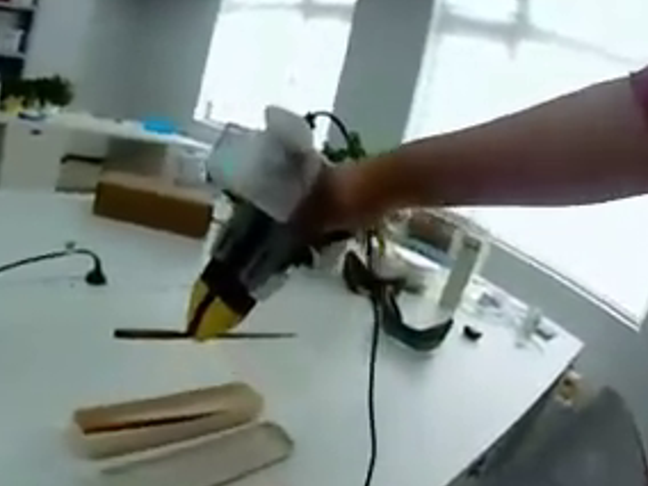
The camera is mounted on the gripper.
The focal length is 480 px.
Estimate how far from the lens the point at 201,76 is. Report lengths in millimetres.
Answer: 4805 millimetres
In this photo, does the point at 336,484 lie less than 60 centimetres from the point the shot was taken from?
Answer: Yes
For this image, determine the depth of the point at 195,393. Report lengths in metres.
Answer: 0.515 metres
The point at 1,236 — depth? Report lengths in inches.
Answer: 30.6 inches
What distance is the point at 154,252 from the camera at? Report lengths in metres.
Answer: 0.985 metres
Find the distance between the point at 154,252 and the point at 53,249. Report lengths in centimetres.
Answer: 22.8 centimetres
